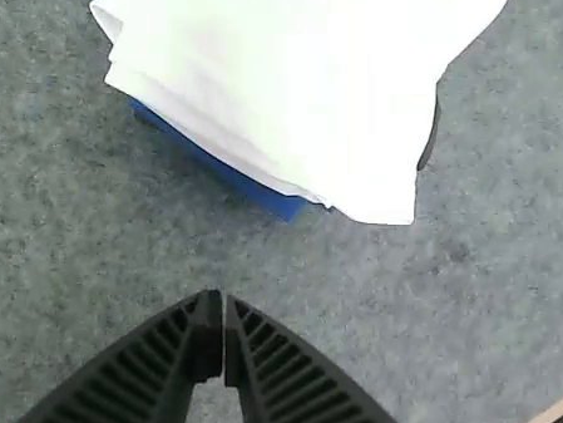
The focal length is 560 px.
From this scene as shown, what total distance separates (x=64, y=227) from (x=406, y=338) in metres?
0.17

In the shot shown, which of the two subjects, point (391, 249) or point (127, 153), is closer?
point (127, 153)

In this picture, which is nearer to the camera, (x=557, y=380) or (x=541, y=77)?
(x=557, y=380)

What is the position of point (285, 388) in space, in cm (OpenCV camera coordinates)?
(0.1, 3.2, 10.1)

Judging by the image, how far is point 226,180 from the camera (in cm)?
27.3

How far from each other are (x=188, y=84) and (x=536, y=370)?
239 mm

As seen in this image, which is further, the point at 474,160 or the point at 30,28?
the point at 474,160

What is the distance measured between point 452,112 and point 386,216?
0.11 meters

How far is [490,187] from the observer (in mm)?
325

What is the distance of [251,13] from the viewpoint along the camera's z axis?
0.736 feet

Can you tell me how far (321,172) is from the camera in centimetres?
23.2

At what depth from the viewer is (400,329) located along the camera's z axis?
0.29m

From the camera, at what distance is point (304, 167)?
0.23 meters

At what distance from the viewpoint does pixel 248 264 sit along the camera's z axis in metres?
0.27

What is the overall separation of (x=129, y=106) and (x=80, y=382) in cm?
18.7

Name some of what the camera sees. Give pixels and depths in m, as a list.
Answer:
- blue shirt [223,171]: 0.255 m
- folded white shirt [310,53]: 0.231 m

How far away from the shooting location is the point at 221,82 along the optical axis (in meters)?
0.22

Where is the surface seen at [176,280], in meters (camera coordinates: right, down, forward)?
(-0.048, 0.031, 0.255)
